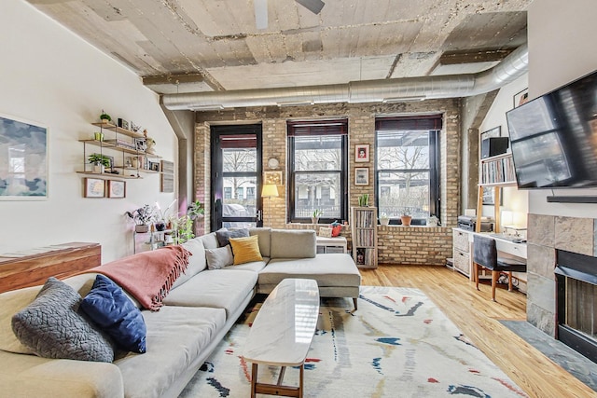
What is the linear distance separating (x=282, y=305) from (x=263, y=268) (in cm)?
110

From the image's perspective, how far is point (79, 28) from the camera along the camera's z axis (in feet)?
9.21

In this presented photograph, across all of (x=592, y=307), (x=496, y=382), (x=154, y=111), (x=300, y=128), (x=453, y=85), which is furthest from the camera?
(x=300, y=128)

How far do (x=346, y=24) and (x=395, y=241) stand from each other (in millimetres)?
3704

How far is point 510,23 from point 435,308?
124 inches

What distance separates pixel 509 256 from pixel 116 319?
176 inches

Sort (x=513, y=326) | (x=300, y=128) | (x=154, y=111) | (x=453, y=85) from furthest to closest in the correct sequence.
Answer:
(x=300, y=128) > (x=154, y=111) > (x=453, y=85) > (x=513, y=326)

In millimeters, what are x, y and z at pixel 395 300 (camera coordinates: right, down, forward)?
(1185, 1236, 3141)

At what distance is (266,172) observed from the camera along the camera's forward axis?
5230mm

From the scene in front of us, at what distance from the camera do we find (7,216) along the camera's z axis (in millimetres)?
2309

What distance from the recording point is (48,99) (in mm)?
2676

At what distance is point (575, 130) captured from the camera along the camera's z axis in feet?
6.22

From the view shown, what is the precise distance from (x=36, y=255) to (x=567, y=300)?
4597 mm

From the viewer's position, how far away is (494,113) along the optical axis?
4.01 m

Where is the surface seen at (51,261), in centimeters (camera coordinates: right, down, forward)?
(-222, 56, 232)

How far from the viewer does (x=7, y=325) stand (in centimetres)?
126

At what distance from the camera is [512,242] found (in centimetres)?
303

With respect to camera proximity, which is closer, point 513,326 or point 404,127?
point 513,326

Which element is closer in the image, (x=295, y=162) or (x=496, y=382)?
(x=496, y=382)

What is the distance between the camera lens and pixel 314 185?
212 inches

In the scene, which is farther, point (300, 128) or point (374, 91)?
point (300, 128)

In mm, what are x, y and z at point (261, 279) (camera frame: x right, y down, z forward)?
(-421, 917, 2953)

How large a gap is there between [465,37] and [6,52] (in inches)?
180
